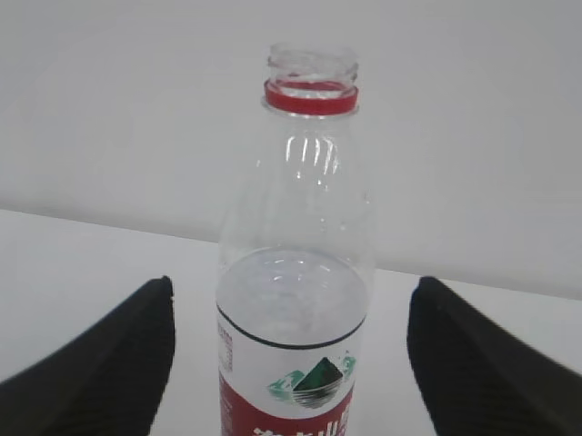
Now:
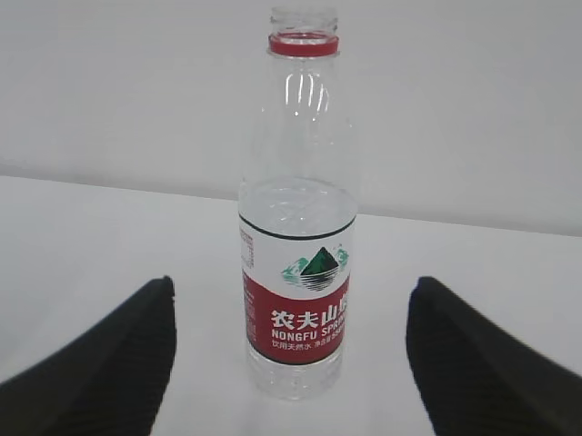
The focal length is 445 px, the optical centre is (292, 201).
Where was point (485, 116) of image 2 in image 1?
[503, 165]
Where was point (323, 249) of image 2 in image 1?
[324, 359]
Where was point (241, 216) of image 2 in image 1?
[219, 309]
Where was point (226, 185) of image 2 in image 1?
[211, 224]
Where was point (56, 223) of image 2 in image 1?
[12, 265]
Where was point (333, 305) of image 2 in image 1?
[333, 422]
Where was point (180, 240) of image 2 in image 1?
hidden
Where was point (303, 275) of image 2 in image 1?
[296, 391]
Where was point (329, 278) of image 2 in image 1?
[330, 392]
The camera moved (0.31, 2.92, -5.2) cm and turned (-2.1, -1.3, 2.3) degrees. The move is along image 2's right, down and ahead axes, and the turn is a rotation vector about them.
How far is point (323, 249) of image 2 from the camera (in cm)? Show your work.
Same point in image 1: (324, 359)
Lens distortion: small
With the camera's turn undone = (324, 359) rotated by (2.1, 1.3, -2.3) degrees = (340, 340)
Disparity in y = 340 - 249 = 91 px
Pixels from centre = 340 - 201 = 139 px
Depth = (focal length * move down - pixels from centre * move ahead) / disparity = (445 * 2.92 - 139 * (-5.2)) / 91 = (1299.4 - (-722.8)) / 91 = 2022.2 / 91 = 22.2 cm
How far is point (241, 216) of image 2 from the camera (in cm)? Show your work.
Same point in image 1: (219, 309)
Lens distortion: small
With the camera's turn undone = (219, 309) rotated by (2.1, 1.3, -2.3) degrees = (234, 294)
Disparity in y = 294 - 216 = 78 px
Pixels from centre = 294 - 201 = 93 px
Depth = (focal length * move down - pixels from centre * move ahead) / disparity = (445 * 2.92 - 93 * (-5.2)) / 78 = (1299.4 - (-483.6)) / 78 = 1783 / 78 = 22.9 cm
